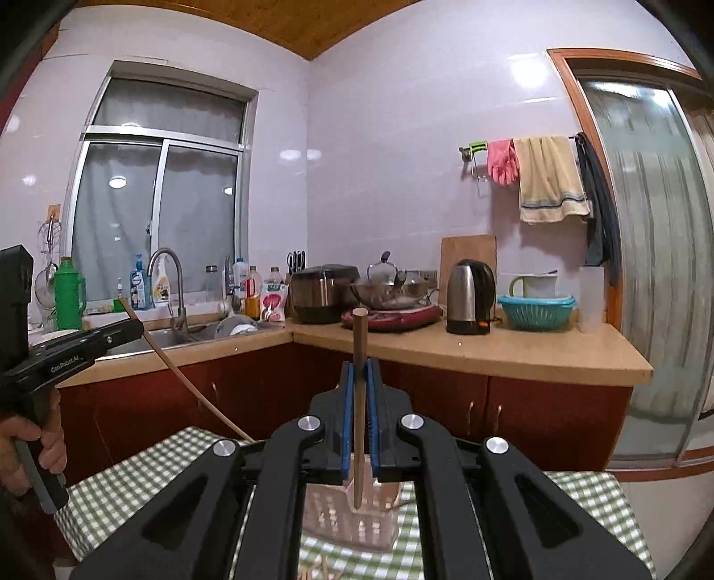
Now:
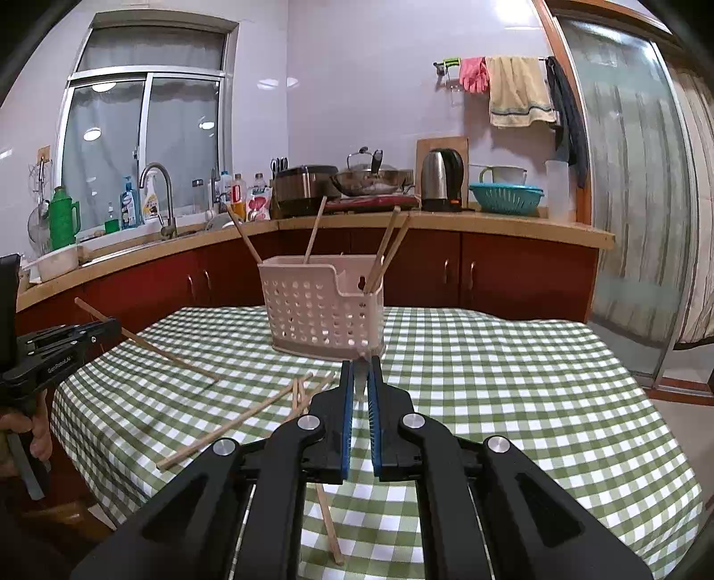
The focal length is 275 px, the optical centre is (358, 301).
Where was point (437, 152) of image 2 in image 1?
[466, 265]
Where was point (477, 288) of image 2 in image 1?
[503, 425]
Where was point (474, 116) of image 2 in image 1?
[502, 210]
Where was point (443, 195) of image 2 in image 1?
[471, 317]
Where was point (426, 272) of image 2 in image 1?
[449, 412]
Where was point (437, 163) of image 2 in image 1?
[466, 280]
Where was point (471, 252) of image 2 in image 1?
[498, 390]
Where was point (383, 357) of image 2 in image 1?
[394, 545]
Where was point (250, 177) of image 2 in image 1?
[265, 270]
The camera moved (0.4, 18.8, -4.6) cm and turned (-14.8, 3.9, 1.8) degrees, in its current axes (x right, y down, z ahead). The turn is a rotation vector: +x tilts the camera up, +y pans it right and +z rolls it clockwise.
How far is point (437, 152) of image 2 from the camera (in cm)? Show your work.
In image 1: (466, 265)
Lens distortion: too large to triangulate
Depth by eye ~ 81.7 cm
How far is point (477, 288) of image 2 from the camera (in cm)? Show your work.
In image 1: (503, 425)
Lens distortion: too large to triangulate
Depth by eye ~ 68.2 cm
